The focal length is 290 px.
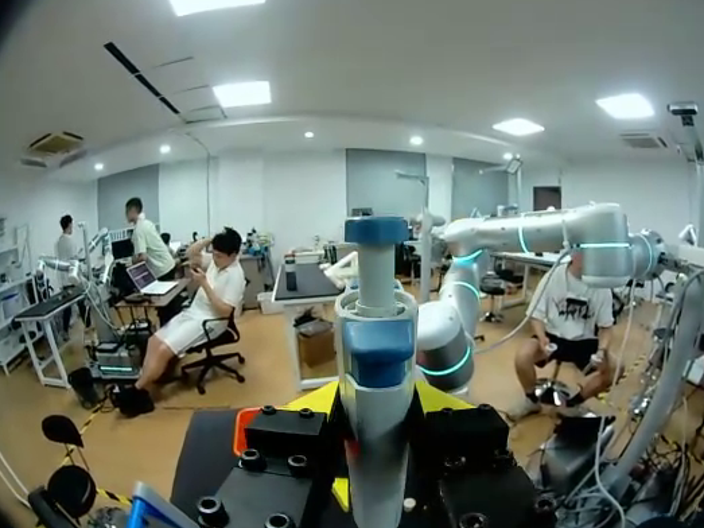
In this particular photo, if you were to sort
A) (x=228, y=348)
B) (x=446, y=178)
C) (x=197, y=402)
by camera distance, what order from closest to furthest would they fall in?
(x=197, y=402)
(x=228, y=348)
(x=446, y=178)

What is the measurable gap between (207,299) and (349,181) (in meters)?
3.998

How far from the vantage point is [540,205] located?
5.811 m

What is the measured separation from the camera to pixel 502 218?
2.112ft

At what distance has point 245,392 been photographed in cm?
193.1

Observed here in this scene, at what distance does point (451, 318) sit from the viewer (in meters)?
0.440

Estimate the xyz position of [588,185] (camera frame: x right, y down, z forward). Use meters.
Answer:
(4.899, -1.744, 4.295)

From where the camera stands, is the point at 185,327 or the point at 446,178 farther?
the point at 446,178

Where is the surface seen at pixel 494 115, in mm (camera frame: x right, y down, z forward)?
(1867, -2037, 3120)

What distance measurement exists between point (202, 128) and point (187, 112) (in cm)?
42.1

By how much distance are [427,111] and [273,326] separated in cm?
335.7

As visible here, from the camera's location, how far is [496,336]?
2.718 meters

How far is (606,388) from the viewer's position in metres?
1.107

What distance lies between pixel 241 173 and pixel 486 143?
4357 millimetres

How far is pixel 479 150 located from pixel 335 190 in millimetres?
2940

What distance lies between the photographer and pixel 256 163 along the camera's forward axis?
4694 millimetres

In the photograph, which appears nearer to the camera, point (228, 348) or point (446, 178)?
point (228, 348)

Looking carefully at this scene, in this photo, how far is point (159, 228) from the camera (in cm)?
453.2

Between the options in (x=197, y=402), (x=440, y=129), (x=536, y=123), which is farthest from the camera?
(x=440, y=129)

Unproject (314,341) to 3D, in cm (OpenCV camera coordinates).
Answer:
(-32.2, 64.8, 233.3)

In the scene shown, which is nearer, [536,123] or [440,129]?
[536,123]

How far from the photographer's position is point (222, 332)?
79.65 inches

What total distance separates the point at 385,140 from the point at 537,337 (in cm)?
419.0
